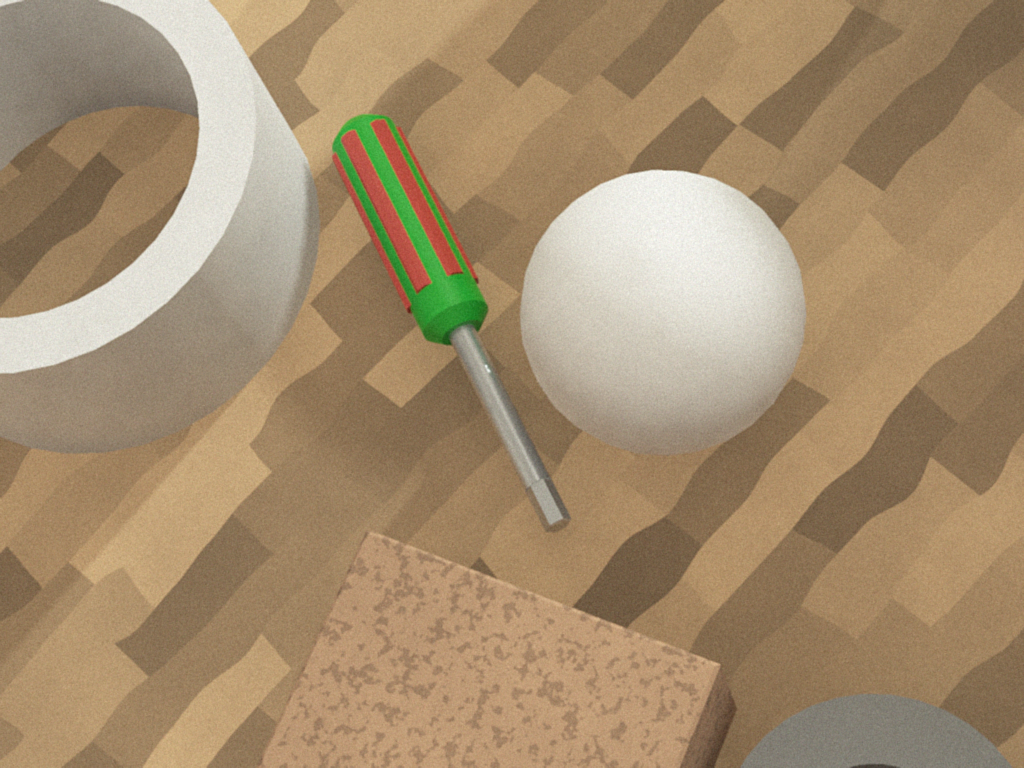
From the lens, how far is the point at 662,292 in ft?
1.179

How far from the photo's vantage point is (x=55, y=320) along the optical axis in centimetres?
39.0

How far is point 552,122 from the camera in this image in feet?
1.447

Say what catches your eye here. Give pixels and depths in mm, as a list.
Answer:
- ball (663, 312): 359 mm

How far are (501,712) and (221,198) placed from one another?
0.120m

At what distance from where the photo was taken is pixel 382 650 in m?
0.361

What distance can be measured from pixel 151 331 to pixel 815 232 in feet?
0.468

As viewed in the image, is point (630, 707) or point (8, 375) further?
point (8, 375)

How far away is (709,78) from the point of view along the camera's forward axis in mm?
438

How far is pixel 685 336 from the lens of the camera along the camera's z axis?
0.360 metres

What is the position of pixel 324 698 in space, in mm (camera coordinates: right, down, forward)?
(-35, 58, 360)

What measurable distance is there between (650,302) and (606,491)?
0.060 m

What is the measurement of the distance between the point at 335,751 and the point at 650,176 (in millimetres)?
125

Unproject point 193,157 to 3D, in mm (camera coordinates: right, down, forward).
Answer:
(-75, -53, 456)

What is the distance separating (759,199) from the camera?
42.5 cm

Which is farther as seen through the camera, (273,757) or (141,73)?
(141,73)

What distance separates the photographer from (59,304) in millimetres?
448

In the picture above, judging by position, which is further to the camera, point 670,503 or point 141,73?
point 141,73
